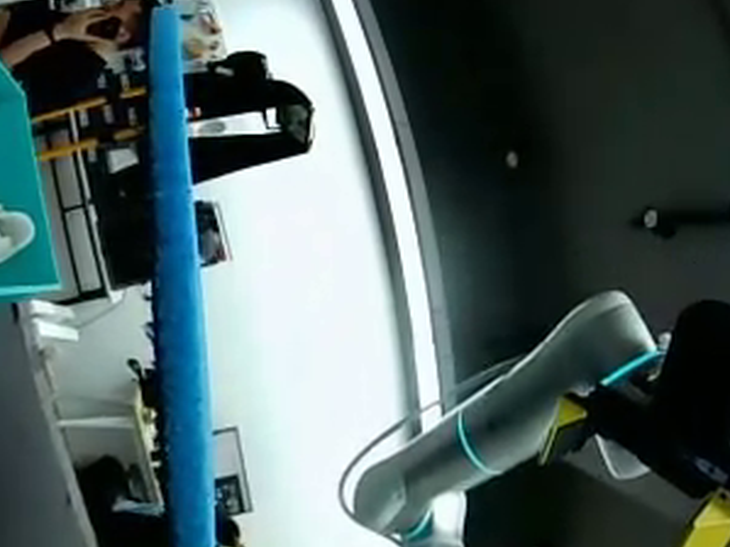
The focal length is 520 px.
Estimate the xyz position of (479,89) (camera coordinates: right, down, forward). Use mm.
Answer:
(860, -1271, 3394)

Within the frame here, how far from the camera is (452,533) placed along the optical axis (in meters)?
0.671

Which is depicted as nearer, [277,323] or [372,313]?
[277,323]

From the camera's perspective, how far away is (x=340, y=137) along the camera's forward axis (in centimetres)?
350.6

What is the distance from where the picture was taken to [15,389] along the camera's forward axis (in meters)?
0.656

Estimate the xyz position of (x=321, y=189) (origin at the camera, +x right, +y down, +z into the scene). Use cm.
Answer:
(-27.6, -56.2, 342.9)

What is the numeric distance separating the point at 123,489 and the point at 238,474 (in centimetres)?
91.0

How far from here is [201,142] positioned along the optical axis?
2264 millimetres

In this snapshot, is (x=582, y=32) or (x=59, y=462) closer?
(x=59, y=462)

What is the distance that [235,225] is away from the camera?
3.187 metres

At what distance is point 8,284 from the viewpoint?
0.556 meters

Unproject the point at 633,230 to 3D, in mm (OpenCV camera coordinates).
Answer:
(1488, -278, 2541)

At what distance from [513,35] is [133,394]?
3.320 metres

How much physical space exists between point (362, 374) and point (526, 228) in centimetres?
150.3

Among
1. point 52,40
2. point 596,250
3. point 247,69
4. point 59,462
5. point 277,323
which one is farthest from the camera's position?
point 277,323

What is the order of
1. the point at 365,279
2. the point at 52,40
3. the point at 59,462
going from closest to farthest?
the point at 59,462 < the point at 52,40 < the point at 365,279

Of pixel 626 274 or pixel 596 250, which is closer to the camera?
pixel 626 274

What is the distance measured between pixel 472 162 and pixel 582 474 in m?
2.126

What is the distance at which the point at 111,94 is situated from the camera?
2.413m

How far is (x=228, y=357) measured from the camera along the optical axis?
10.332 ft

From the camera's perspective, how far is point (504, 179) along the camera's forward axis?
343.3 cm

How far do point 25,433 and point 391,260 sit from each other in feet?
10.098

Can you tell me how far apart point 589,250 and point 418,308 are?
3.809 ft
